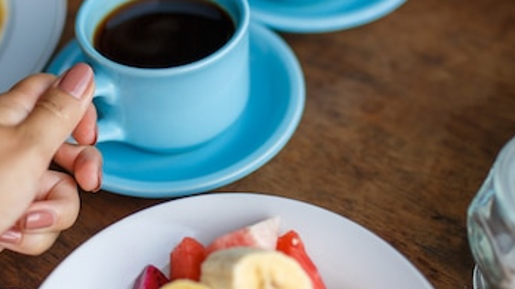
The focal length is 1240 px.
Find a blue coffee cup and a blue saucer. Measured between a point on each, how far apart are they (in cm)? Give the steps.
Blue coffee cup: at (172, 86), depth: about 60.4 cm
Blue saucer: at (221, 150), depth: about 63.9 cm
Difference in the image plane: about 4.2 cm
Depth difference = 63.9 - 60.4 = 3.5 cm
Distance = sqrt(difference in the image plane^2 + depth difference^2) = sqrt(4.2^2 + 3.5^2) = 5.5 cm
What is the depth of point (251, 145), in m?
0.635
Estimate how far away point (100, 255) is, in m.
0.558
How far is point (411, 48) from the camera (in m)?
0.706
